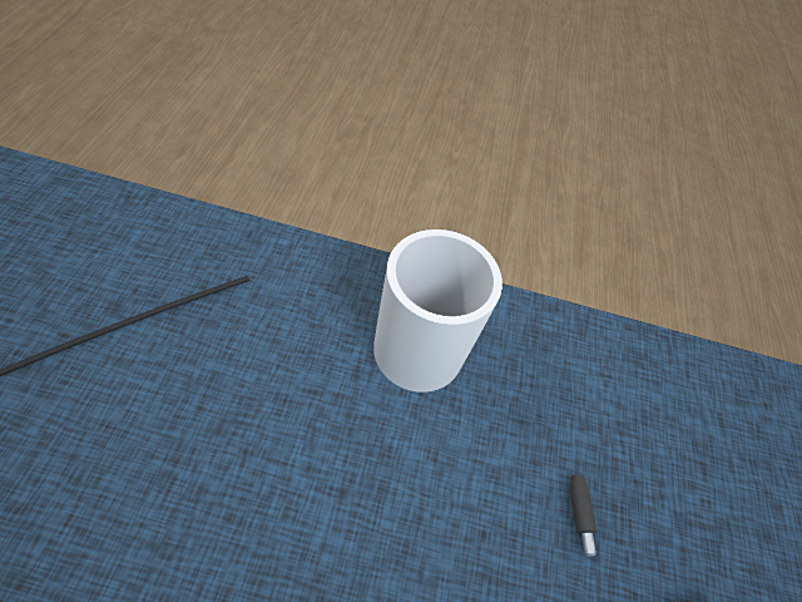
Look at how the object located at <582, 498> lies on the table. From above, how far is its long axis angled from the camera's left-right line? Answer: 89°
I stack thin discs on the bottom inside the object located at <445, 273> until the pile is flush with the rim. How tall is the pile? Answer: 7 cm
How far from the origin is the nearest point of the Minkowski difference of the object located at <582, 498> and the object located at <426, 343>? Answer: 8 cm
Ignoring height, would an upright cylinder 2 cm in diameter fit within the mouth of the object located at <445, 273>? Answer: yes
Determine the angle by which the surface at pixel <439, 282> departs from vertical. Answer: 1°
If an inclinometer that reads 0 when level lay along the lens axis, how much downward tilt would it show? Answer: 55°
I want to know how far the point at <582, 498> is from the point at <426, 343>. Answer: 12 cm
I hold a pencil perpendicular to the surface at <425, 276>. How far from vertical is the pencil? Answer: 90°
